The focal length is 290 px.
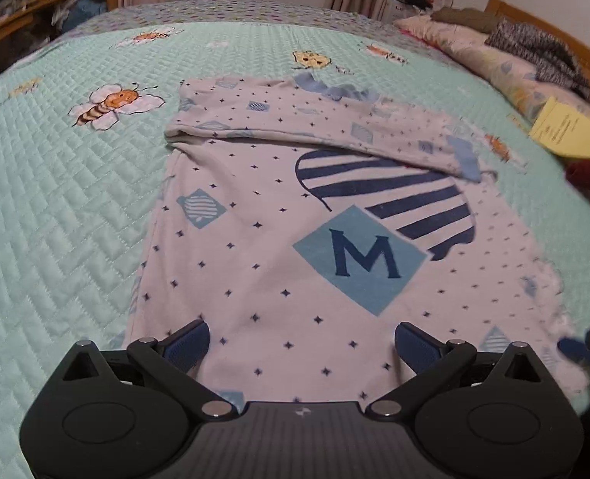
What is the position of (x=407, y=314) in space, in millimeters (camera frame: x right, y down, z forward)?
(70, 46, 166)

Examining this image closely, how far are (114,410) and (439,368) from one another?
8.9 centimetres

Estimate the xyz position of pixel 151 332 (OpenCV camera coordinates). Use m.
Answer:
(-0.076, 0.048, 0.133)

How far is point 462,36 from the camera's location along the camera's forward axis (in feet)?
2.86

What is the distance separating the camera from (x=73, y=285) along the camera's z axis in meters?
0.14

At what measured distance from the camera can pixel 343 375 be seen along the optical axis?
13.7 centimetres

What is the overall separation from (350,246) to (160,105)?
10.23 inches

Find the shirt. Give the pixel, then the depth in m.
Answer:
(283, 236), 0.182 m

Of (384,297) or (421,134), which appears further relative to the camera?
(421,134)

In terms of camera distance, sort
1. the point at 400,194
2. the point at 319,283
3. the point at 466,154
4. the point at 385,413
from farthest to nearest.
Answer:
the point at 466,154
the point at 400,194
the point at 319,283
the point at 385,413

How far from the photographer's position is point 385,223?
20.7cm

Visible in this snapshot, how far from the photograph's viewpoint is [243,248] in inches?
6.77

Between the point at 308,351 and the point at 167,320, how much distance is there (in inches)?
3.03

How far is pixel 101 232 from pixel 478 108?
718 millimetres

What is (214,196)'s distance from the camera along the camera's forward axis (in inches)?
7.61

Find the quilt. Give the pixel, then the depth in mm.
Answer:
[67, 205], 172 mm

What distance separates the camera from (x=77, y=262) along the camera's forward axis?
0.485ft

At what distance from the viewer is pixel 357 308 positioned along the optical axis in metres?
0.16

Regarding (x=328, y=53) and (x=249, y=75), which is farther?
(x=328, y=53)
